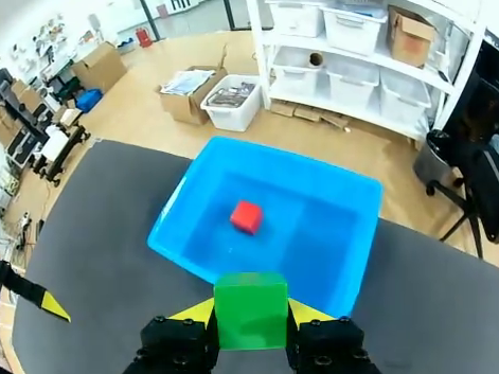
1. Estimate the true distance between the green cube at [251, 309] and the red cube at [247, 217]. Roughly is fine.
177 mm.
2. Which is at less depth: the box or the green cube at [251, 309]?
The green cube.
3. Is the red cube at [247, 217]'s width under 50 mm? Write 1 for yes and 0 for no.
1
4. distance from camera to the red cube at [247, 217]? Roughly is fine.
268 mm.
